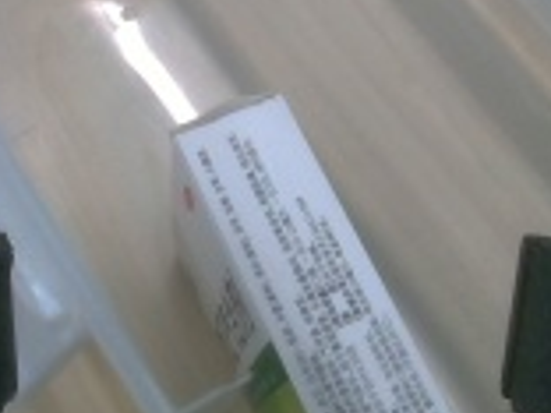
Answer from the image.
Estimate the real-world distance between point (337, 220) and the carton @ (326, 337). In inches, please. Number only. 1.0
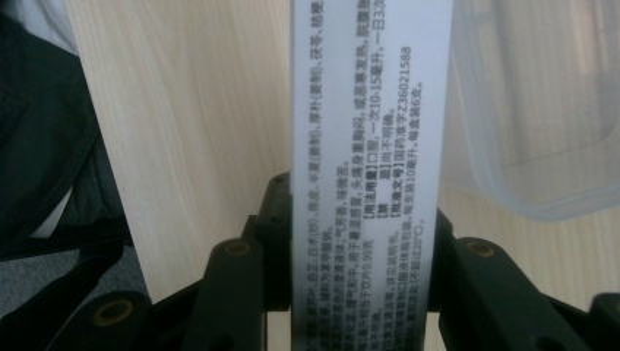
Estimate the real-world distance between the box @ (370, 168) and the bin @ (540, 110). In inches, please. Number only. 10.2
